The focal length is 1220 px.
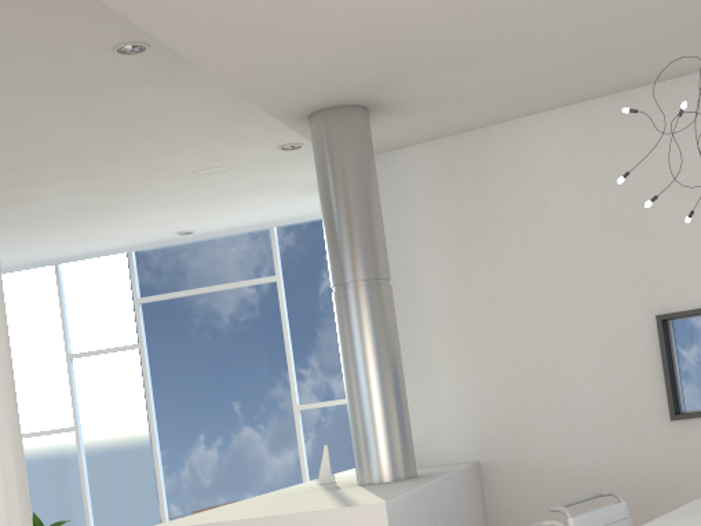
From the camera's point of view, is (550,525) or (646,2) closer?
(550,525)

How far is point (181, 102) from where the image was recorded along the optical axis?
16.0 feet

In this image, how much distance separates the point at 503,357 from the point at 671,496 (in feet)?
2.87

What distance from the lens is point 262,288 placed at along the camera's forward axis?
804cm

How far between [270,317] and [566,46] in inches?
168

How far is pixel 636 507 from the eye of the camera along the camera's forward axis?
15.3ft

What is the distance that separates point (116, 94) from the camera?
15.3ft

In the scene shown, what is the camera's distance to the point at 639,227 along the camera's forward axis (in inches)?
186

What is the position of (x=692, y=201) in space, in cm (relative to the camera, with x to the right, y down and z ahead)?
(129, -23, 464)

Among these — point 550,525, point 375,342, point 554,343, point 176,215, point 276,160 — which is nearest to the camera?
point 550,525

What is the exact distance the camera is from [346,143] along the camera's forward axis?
442 centimetres

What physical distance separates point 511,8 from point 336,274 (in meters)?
1.21

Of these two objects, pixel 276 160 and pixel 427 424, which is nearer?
pixel 427 424

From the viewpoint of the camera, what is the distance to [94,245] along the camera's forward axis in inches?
308

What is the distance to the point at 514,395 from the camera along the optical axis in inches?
195

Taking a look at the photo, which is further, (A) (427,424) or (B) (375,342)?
(A) (427,424)

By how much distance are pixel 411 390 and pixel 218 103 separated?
4.70 feet

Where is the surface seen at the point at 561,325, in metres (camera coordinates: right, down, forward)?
(0.84, 0.25, 4.87)

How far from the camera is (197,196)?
264 inches

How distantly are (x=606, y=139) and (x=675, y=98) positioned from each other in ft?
0.98

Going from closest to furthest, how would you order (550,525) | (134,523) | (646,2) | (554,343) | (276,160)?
(550,525) → (646,2) → (554,343) → (276,160) → (134,523)

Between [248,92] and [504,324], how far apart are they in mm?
1529

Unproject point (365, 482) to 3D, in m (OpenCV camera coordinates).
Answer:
(0.05, 0.78, 4.30)
